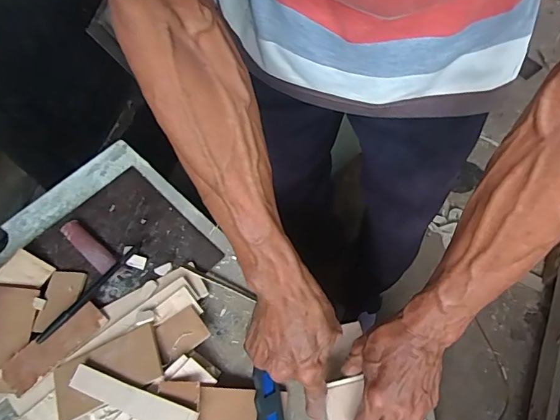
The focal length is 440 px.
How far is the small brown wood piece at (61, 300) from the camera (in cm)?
49.7
